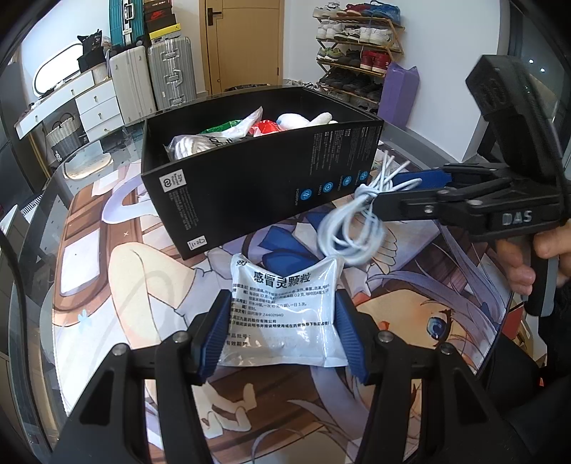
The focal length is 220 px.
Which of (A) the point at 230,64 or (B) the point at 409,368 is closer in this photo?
(B) the point at 409,368

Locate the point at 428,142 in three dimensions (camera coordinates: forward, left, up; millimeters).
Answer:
(1210, -1026, 676)

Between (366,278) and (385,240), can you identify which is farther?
(385,240)

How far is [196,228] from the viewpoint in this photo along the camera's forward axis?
0.434 ft

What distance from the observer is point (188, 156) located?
0.098m

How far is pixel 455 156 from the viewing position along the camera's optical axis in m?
1.094

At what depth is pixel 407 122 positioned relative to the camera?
1284 millimetres

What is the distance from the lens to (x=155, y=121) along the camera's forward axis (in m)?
0.152

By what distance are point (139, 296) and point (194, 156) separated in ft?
0.337

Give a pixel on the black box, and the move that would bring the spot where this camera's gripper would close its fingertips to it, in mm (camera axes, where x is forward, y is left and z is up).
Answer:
[250, 178], offset (-5, 20, 69)

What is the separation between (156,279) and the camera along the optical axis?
0.443ft

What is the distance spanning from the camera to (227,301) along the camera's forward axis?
4.08 inches

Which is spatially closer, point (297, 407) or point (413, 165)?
point (297, 407)

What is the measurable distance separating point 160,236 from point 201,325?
4.29 inches

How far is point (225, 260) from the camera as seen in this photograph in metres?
0.148

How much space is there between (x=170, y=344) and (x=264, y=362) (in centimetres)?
5.4

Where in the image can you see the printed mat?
(107, 286)

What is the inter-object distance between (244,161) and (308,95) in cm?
15.5

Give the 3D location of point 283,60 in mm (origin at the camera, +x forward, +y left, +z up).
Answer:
(1948, 7, 2072)
